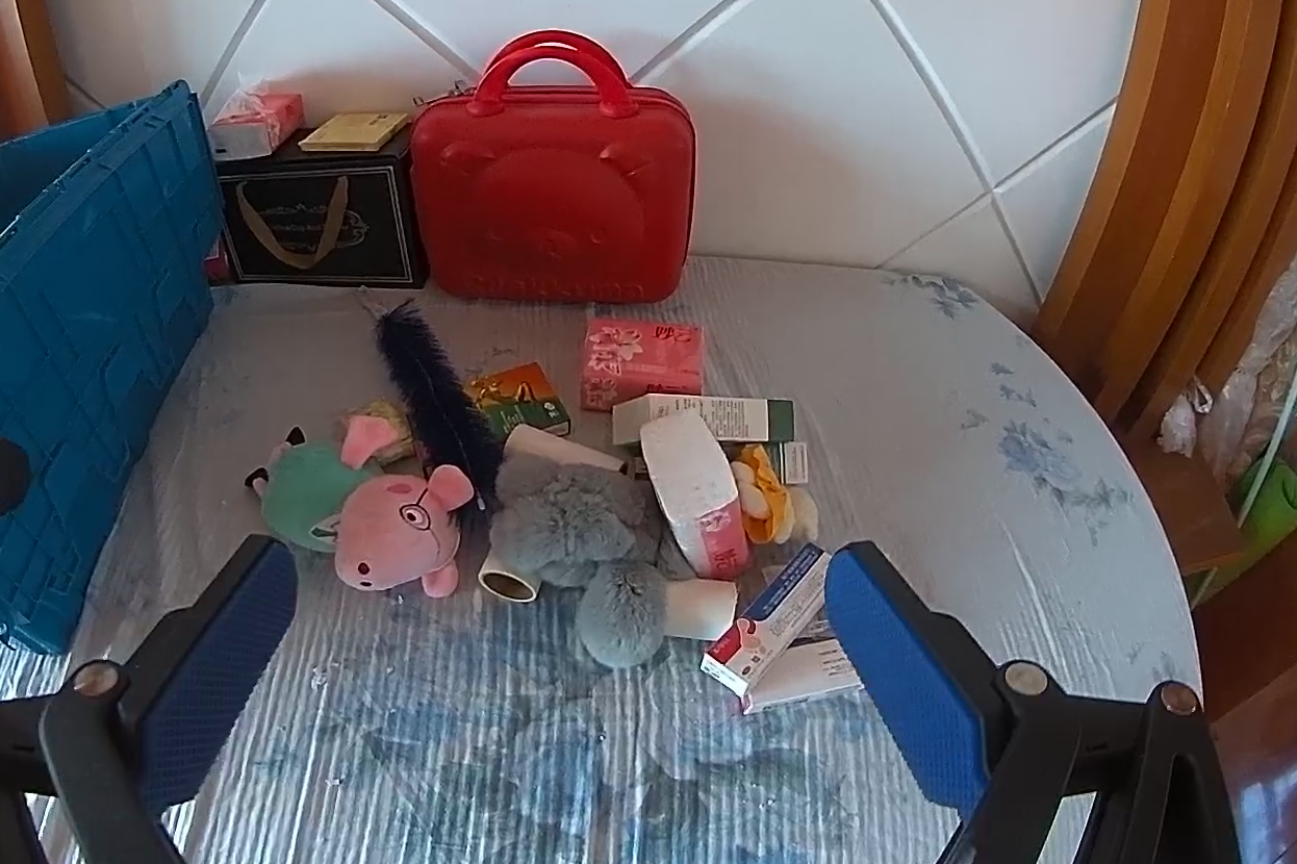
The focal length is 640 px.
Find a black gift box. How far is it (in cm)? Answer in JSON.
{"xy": [282, 201], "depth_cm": 71.2}
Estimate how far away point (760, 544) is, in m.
0.479
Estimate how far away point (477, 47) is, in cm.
69.6
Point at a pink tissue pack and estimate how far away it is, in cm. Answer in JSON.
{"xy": [629, 361], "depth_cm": 60.7}
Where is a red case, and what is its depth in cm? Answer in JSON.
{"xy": [548, 192], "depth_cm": 62.9}
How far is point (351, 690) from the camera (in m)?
0.418
